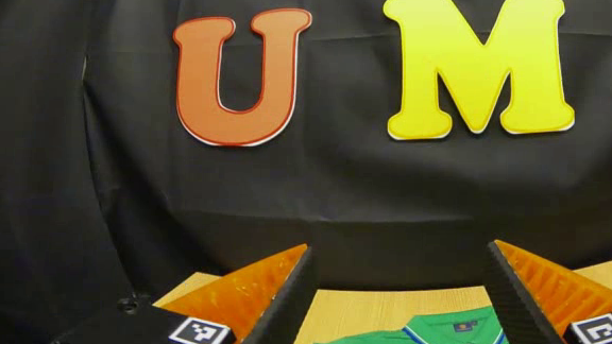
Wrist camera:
The distance between the lens and the surface at (x=395, y=304) is 55.5 cm.
The distance between the lens and the surface at (x=460, y=165) is 52.7 cm.
The distance between the lens and the surface at (x=303, y=73) is 60.8 cm.
